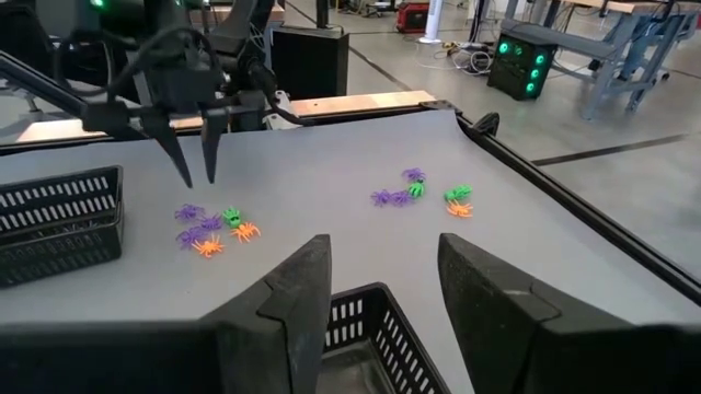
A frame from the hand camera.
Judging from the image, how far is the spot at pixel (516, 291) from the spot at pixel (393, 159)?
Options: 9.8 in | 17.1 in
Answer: 17.1 in
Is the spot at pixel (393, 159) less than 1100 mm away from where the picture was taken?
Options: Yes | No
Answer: Yes
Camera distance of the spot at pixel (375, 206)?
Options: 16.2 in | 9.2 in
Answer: 16.2 in
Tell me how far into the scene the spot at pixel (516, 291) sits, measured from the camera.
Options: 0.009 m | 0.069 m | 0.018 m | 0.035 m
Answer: 0.069 m
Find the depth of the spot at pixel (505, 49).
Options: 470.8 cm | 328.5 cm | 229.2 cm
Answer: 328.5 cm
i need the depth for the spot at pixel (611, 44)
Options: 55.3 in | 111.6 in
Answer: 111.6 in
